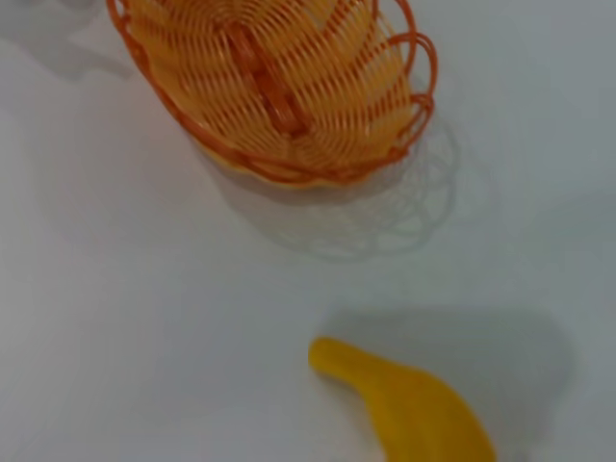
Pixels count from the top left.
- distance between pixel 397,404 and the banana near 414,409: 0.5 centimetres.
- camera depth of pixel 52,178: 26.1 centimetres.
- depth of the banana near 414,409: 18.6 centimetres.
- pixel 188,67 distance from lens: 28.4 centimetres.
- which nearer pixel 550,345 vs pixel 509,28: Pixel 550,345.
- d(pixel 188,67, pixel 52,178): 8.2 centimetres.
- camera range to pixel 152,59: 25.6 centimetres.
